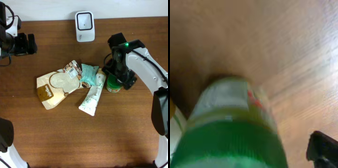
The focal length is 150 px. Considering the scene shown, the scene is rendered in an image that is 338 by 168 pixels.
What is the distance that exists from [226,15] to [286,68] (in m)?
0.066

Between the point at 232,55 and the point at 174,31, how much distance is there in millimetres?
52

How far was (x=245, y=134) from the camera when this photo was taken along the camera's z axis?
0.079 meters

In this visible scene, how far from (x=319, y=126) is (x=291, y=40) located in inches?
3.77

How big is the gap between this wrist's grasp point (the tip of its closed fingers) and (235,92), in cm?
3.3

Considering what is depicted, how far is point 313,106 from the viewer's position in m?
0.155

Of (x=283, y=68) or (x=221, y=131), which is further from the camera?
(x=283, y=68)

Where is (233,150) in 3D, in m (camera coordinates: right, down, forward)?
(-0.010, 0.031, 0.070)

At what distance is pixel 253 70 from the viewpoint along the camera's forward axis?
0.440 feet

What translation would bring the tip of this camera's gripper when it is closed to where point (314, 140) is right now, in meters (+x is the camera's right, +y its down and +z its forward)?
(0.048, -0.003, -0.002)

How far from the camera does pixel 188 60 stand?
0.125 m

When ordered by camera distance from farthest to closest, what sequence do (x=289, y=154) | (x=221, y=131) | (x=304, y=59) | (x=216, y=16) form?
1. (x=289, y=154)
2. (x=304, y=59)
3. (x=216, y=16)
4. (x=221, y=131)

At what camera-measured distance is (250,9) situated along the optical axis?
0.114 metres

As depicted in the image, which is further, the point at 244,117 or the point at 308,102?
the point at 308,102

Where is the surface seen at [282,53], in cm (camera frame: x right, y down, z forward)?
(2.3, -2.5, 13.0)

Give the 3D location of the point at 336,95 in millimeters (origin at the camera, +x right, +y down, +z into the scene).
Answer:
(75, 10, 151)

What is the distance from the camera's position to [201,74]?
0.431 ft

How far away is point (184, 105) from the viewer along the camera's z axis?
14.3cm

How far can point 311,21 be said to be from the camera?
121mm

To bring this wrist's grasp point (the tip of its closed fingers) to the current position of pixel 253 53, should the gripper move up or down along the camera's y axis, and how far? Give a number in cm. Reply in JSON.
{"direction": "up", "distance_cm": 6.0}

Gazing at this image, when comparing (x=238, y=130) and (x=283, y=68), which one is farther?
(x=283, y=68)

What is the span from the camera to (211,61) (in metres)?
0.127

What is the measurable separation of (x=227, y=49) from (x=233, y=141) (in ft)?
0.254

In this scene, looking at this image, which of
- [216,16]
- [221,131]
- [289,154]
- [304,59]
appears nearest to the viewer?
[221,131]

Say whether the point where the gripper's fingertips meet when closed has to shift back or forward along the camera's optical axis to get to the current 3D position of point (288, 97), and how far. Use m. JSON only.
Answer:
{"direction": "forward", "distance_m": 0.055}

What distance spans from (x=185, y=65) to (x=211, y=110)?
5.7 centimetres

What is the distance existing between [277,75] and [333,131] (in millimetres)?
89
